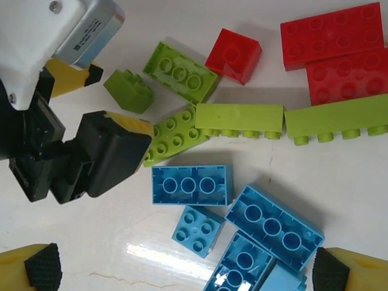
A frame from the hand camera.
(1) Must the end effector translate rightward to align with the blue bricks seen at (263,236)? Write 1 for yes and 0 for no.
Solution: 1
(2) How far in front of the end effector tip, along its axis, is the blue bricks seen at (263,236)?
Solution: 10.8 centimetres
